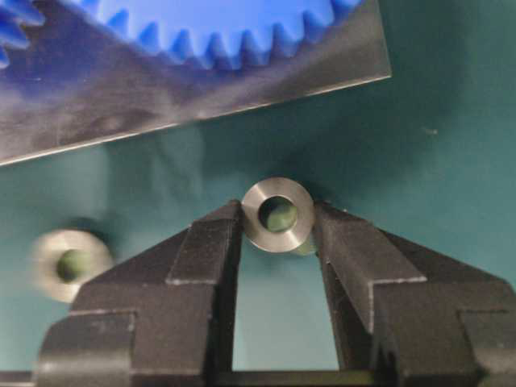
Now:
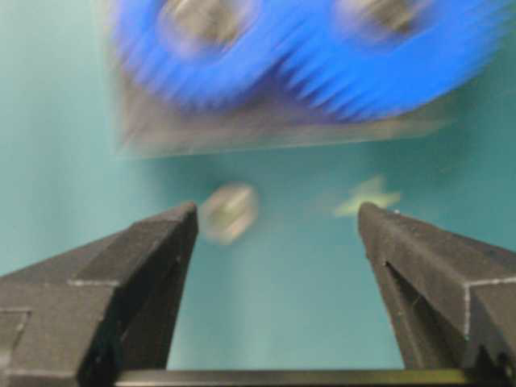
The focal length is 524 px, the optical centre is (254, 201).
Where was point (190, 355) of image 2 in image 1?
out of view
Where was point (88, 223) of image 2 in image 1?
out of view
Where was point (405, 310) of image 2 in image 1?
on the gripper
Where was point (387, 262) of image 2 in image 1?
on the gripper
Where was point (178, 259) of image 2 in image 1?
on the gripper
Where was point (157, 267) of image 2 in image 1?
on the gripper
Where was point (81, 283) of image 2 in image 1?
on the gripper
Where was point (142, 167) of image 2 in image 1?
out of view
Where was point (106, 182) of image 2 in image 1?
out of view
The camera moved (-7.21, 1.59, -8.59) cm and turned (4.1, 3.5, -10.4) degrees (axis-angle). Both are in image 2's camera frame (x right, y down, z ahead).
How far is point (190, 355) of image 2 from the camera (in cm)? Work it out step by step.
Match in image 1: out of view, so can't triangulate
Depth ≈ 25.2 cm
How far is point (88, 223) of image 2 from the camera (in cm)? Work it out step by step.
Match in image 1: out of view, so can't triangulate
Depth ≈ 24.4 cm
